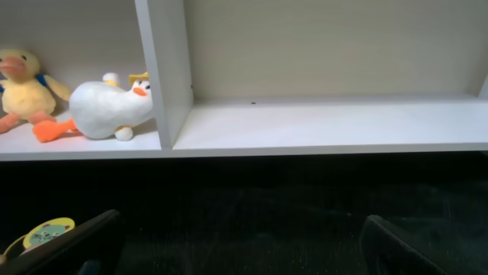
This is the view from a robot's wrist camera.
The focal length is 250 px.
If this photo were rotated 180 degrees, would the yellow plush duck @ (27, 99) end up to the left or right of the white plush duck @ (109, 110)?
right
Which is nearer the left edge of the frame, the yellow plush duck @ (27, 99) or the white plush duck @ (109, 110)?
the yellow plush duck
